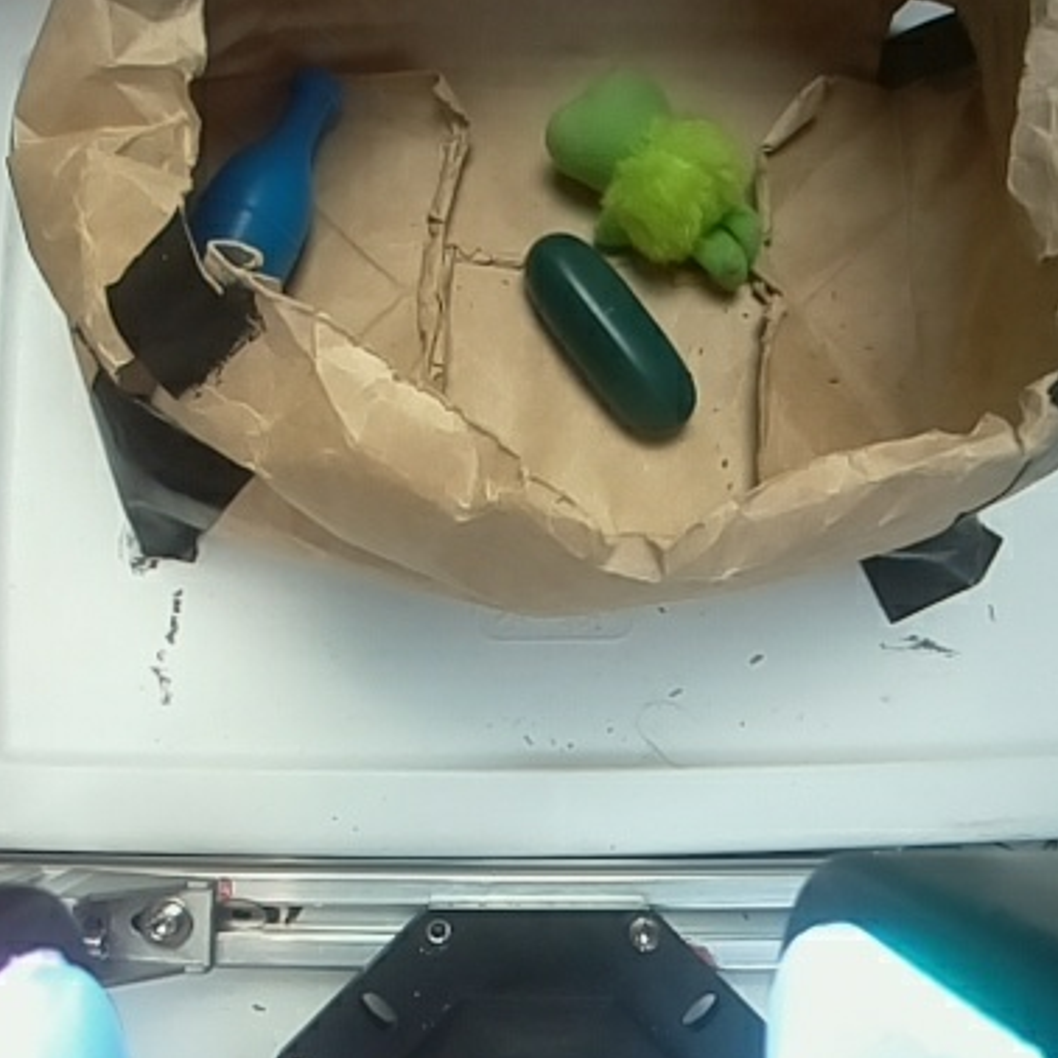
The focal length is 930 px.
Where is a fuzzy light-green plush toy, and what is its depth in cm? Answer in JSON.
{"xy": [667, 172], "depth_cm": 26.4}
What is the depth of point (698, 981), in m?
0.249
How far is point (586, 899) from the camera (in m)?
0.278
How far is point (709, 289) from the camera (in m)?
0.294
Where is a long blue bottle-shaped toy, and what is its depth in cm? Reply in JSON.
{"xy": [258, 200], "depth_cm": 27.0}
